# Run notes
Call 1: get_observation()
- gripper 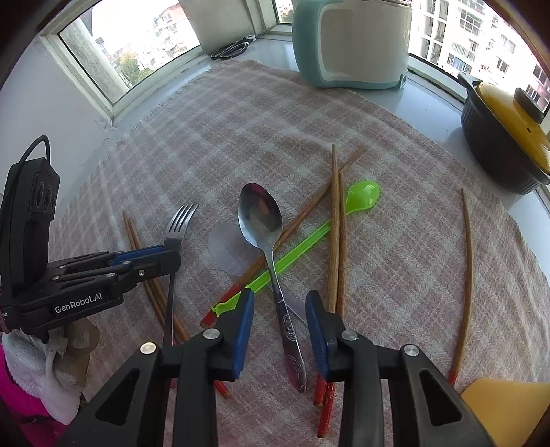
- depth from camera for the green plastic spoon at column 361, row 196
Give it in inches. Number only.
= 6.5
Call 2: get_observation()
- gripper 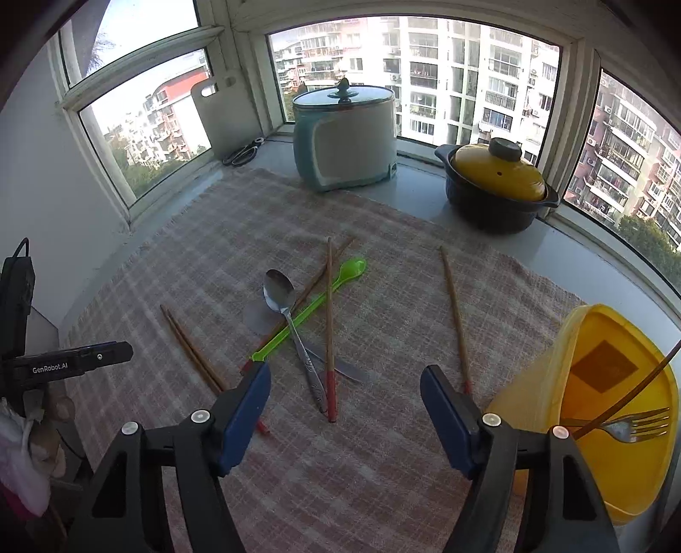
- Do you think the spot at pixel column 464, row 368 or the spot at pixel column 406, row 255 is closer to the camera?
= spot at pixel column 464, row 368
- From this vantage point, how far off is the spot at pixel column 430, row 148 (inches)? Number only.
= 17.4
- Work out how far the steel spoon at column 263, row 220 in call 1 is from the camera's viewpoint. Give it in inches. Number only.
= 6.2
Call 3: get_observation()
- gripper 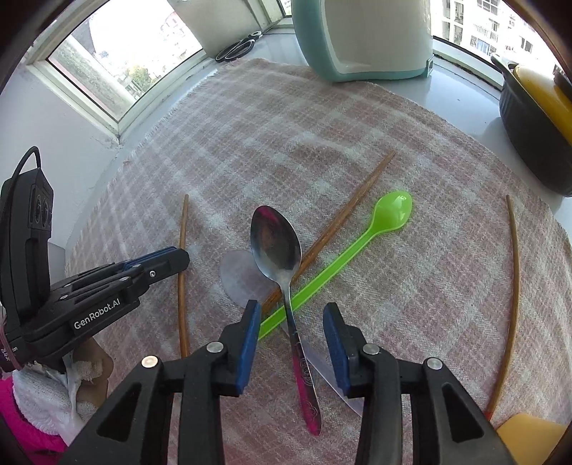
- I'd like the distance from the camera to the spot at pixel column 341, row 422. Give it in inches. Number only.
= 4.4
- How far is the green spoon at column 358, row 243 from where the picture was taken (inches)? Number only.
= 5.6
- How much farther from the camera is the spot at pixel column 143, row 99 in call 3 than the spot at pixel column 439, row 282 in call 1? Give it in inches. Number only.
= 8.0
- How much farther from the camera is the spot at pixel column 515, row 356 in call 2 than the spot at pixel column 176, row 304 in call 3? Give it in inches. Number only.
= 2.0
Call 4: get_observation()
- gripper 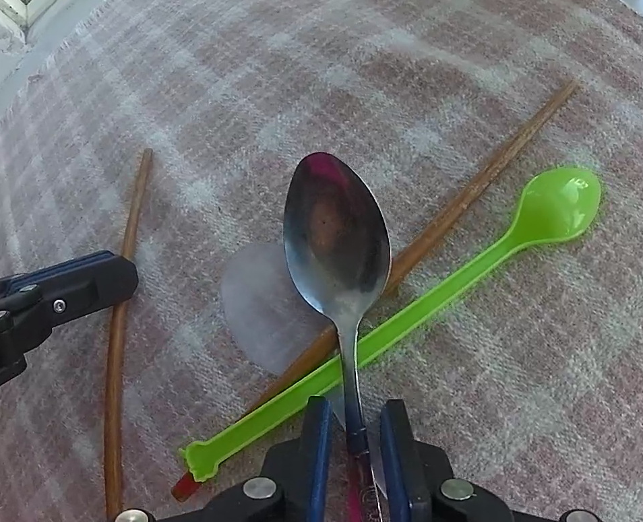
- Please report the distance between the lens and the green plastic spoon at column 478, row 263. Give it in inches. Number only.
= 4.9
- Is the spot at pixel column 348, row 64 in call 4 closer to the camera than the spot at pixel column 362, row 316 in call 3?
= no
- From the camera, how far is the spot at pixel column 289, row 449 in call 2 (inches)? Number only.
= 8.0
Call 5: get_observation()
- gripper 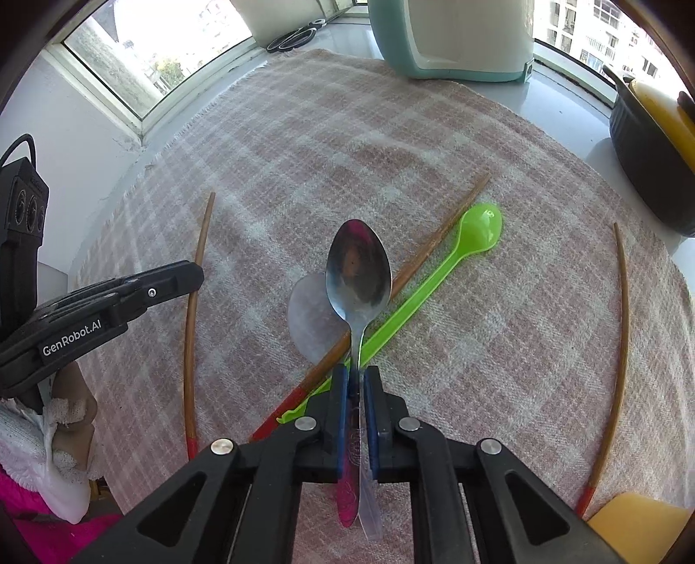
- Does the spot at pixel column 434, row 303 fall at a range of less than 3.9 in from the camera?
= no
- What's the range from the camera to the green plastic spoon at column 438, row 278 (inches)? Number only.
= 5.3
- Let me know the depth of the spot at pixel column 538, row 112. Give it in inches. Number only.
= 5.9
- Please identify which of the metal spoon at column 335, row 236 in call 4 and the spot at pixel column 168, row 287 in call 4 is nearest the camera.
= metal spoon at column 335, row 236 in call 4
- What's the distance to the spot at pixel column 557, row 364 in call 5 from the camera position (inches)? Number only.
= 4.3
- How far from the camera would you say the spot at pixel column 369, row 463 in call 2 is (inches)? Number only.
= 7.5
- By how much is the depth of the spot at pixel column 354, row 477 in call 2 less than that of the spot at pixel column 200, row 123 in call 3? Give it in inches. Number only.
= 2.5
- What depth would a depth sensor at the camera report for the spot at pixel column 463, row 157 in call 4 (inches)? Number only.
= 5.5
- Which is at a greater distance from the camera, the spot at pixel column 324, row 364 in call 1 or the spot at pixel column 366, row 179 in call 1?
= spot at pixel column 366, row 179 in call 1
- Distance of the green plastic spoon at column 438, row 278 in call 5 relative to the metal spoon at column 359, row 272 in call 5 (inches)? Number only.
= 1.7
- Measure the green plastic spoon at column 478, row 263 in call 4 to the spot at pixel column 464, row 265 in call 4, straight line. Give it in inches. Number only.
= 0.2
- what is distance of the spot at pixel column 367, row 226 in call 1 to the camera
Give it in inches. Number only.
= 6.3
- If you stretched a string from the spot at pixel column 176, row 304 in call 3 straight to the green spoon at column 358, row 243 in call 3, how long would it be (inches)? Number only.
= 6.3
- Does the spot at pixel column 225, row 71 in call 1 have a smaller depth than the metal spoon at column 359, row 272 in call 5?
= no
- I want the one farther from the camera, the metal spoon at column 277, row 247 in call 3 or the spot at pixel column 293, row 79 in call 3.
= spot at pixel column 293, row 79 in call 3
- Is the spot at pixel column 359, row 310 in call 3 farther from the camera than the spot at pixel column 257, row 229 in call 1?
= no
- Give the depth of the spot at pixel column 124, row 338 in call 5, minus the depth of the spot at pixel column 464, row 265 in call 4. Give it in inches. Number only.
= 2.5
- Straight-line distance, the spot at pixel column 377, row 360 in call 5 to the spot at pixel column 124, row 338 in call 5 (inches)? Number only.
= 9.6
